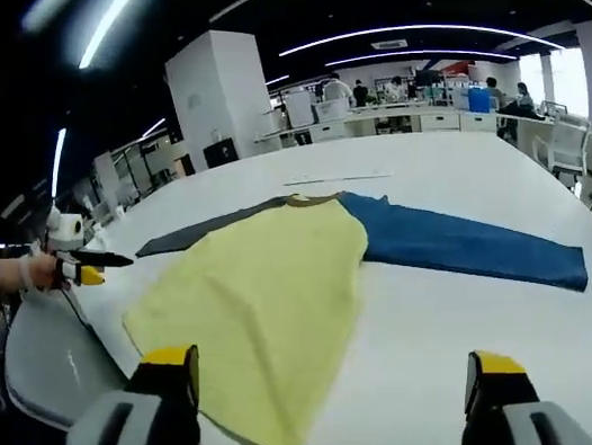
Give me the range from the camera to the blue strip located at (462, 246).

23.4 centimetres

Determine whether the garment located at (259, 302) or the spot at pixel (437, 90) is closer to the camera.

the garment located at (259, 302)

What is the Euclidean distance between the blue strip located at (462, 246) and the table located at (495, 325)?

12.0 centimetres

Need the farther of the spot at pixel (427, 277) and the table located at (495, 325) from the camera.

the spot at pixel (427, 277)

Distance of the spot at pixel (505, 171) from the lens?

38.0 centimetres

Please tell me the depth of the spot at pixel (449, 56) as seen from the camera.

411.2 centimetres

